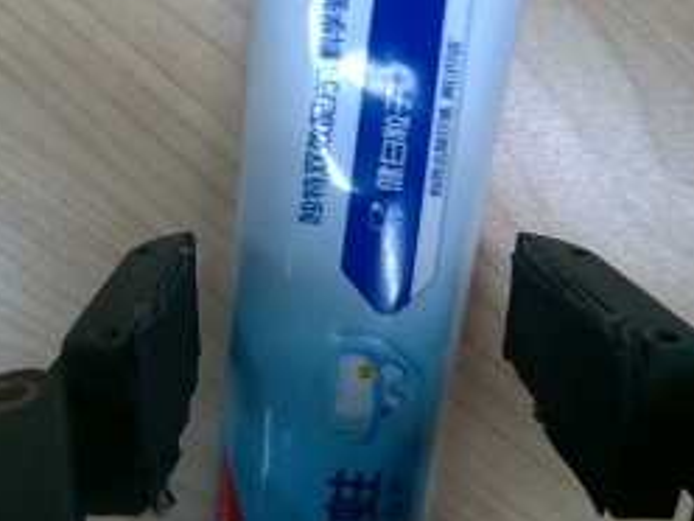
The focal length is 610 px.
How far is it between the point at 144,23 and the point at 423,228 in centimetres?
6.9

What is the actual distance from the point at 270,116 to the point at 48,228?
0.193 feet

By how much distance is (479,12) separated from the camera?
0.091 m

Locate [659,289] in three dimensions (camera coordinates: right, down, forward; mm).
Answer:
(61, 6, 124)

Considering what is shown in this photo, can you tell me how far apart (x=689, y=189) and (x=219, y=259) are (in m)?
0.093

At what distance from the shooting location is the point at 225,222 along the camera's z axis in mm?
121

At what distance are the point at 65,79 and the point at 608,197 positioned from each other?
0.109 metres

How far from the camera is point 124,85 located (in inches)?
4.59

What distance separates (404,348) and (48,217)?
0.078 meters

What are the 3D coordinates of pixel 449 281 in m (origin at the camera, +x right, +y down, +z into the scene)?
(0.015, 0.003, 0.093)

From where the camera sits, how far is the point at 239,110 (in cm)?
11.8

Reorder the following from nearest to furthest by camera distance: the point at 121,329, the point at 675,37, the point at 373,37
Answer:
the point at 121,329 → the point at 373,37 → the point at 675,37

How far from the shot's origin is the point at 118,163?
11.9 centimetres

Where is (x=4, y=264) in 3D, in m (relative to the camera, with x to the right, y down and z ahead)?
(-0.071, 0.001, 0.121)

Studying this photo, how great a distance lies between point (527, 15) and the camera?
116 millimetres

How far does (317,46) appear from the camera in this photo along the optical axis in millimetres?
89

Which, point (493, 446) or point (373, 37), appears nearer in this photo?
point (373, 37)

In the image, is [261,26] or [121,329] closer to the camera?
[121,329]

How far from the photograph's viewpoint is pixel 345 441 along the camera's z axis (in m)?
0.096

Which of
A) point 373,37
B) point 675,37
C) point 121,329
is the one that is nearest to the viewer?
point 121,329

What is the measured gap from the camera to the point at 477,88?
93 mm

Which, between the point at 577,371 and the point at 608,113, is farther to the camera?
the point at 608,113

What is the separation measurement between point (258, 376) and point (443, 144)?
0.046 m
